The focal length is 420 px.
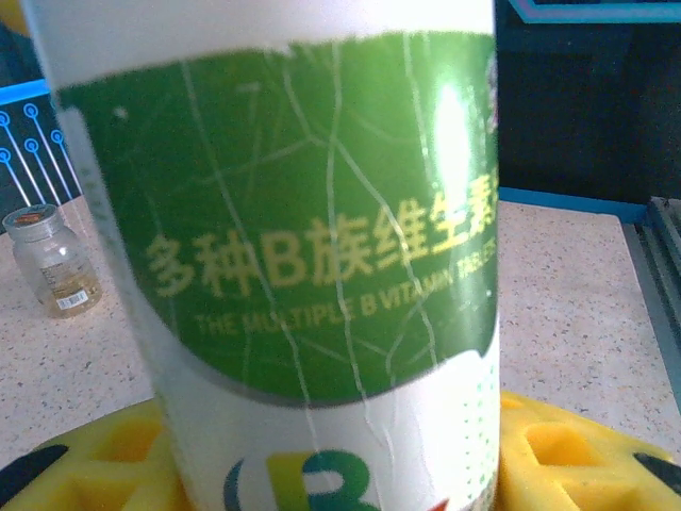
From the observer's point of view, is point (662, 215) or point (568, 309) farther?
point (662, 215)

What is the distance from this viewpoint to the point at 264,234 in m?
0.043

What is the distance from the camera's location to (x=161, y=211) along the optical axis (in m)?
0.043

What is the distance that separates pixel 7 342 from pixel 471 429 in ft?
1.406

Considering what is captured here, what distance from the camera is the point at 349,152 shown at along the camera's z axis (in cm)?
4.2

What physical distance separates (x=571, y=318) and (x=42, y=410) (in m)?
0.418

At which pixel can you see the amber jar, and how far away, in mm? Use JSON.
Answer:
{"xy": [51, 261], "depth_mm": 348}

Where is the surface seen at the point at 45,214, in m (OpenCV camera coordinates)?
(-0.247, -0.034, 0.343)

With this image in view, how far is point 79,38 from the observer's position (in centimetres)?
3.9

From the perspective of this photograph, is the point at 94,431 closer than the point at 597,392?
Yes

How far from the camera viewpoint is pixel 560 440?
66 millimetres

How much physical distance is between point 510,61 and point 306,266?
558 millimetres

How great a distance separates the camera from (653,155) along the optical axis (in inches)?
19.50

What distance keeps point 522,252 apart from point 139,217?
444 millimetres

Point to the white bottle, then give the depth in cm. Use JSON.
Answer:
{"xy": [319, 213], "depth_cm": 4.3}

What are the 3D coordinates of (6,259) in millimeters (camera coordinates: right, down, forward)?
(-376, 5, 462)

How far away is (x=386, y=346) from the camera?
0.154ft

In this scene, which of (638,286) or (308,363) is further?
(638,286)

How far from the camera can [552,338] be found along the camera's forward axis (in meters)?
0.331
